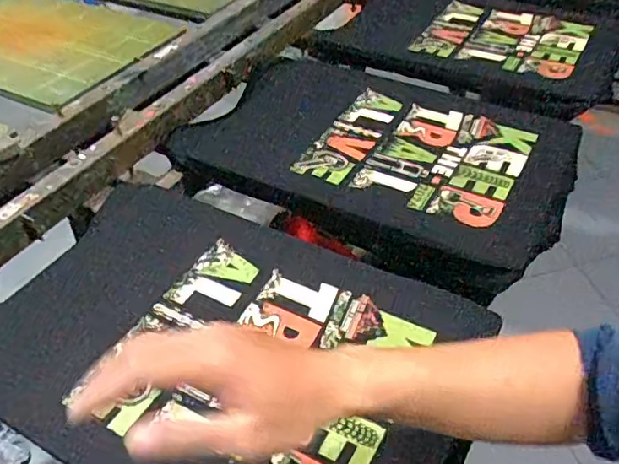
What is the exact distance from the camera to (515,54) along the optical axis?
47.06 inches

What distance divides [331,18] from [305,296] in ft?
3.478

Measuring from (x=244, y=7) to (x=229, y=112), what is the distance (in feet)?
1.318

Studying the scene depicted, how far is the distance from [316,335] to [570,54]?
2.911 ft

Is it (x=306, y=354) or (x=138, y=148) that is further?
(x=138, y=148)

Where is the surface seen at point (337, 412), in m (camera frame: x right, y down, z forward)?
(0.018, 0.113, 0.350)

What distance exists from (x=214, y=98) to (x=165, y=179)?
19.2 centimetres

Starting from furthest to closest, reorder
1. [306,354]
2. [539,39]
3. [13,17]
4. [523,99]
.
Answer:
[13,17], [539,39], [523,99], [306,354]

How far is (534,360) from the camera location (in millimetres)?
417

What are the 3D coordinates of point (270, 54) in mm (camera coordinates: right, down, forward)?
(-80, -369, 1170)

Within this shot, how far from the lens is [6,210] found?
0.853 m

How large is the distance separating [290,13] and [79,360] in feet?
3.203

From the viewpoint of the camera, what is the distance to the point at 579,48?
1.200 meters

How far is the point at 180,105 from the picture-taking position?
105.1cm

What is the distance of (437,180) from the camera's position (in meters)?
0.904

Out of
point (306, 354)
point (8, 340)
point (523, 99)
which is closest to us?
point (306, 354)

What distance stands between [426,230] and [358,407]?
540 millimetres

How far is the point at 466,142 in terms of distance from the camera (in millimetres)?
983

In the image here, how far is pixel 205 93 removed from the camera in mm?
1098

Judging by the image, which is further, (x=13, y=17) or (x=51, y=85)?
(x=13, y=17)

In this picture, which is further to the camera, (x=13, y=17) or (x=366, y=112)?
(x=13, y=17)

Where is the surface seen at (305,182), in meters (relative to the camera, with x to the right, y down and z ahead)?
(-0.006, -0.082, 0.931)

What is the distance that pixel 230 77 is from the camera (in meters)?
1.142
